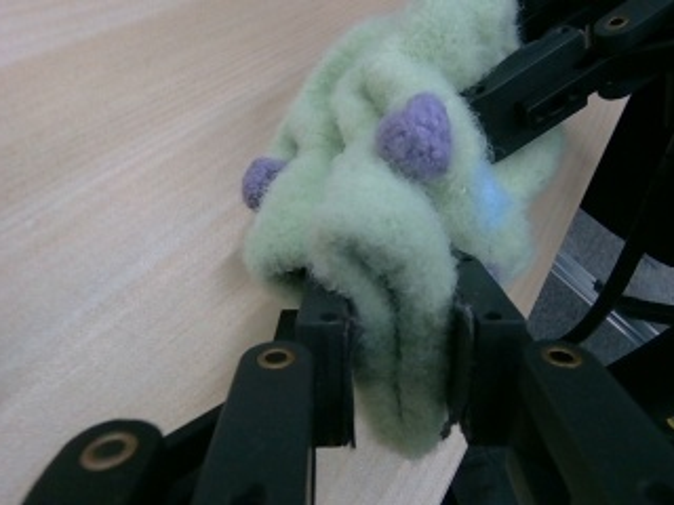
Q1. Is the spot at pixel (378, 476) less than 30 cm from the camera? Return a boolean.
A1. True

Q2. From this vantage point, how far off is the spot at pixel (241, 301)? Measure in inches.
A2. 5.5 in.

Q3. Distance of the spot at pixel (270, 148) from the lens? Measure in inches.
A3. 6.2 in.

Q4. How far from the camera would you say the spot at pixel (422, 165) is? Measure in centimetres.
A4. 8.5 cm.

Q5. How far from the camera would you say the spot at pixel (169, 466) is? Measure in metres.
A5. 0.061 m.

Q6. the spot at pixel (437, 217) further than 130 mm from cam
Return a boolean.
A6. False

